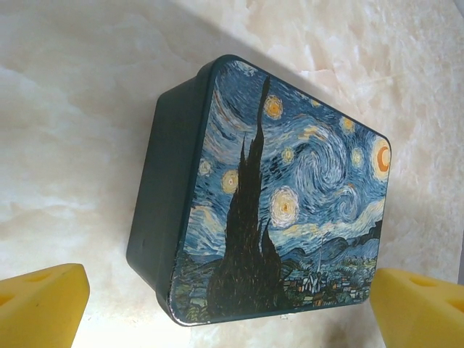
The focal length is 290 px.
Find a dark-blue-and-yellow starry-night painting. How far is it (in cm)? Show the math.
Position in the image: (283, 235)
Endpoints: (265, 313), (311, 98)
Size in pixels = sqrt((311 - 265)^2 + (313 - 98)^2) = 220 px
True size: about 12.5 cm
Depth = focal length * true size / size in pixels = 290 * 12.5 / 220 = 16.5 cm
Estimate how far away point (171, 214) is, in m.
0.135
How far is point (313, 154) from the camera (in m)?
0.172
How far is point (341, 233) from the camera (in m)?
0.192
